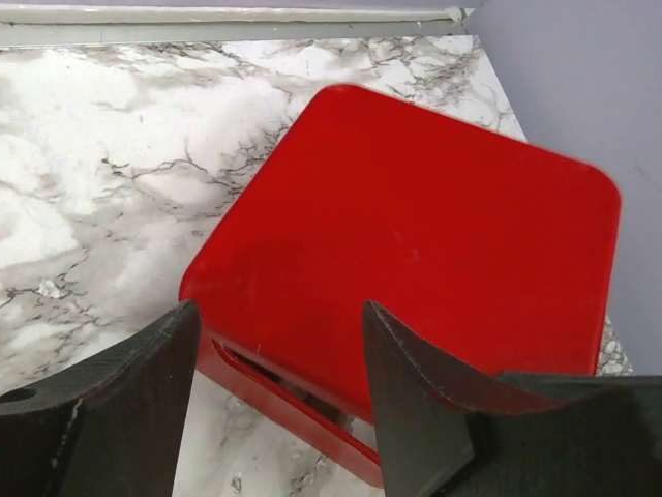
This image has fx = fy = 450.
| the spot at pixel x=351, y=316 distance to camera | 20.4 centimeters |
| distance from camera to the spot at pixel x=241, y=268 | 20.7 centimeters |
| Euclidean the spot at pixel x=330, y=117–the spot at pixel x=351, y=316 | 11.9 centimeters |
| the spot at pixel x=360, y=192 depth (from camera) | 23.5 centimeters |
